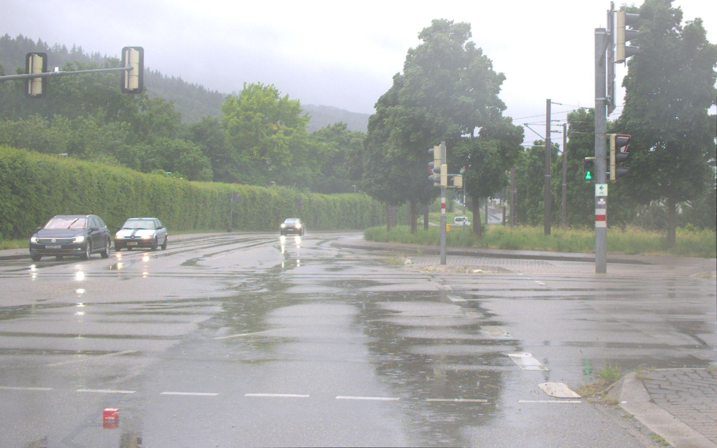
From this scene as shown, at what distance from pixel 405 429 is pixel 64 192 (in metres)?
50.7

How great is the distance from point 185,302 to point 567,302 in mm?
6156

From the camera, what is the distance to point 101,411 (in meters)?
9.33

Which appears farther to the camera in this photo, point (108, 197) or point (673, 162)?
point (108, 197)

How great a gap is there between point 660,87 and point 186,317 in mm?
31828

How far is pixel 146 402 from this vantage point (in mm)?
9840

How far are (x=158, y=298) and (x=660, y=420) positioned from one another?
1317cm

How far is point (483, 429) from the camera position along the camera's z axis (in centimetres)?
885

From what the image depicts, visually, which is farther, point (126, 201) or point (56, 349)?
point (126, 201)

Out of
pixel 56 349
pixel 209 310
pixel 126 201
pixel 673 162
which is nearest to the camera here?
pixel 56 349

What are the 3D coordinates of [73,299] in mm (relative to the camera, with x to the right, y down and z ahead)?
(-4559, 1280, 20646)

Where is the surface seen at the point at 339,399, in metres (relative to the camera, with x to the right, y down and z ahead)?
(-0.13, 1.42, 10.13)

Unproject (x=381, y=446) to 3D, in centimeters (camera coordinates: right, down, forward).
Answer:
(16, 144, 819)

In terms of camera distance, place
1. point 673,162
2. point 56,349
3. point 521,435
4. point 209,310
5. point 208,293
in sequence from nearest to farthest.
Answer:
1. point 521,435
2. point 56,349
3. point 209,310
4. point 208,293
5. point 673,162

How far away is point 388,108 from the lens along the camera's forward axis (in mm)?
64432

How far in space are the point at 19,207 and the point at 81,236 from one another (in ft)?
42.4

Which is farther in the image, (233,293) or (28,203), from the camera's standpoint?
(28,203)

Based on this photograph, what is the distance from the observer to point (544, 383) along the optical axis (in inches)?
436

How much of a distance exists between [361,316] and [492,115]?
35169mm

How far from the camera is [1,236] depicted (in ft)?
170

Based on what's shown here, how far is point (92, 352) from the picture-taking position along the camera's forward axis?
43.6 feet

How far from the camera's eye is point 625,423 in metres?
8.99

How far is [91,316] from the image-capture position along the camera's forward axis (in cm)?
1765
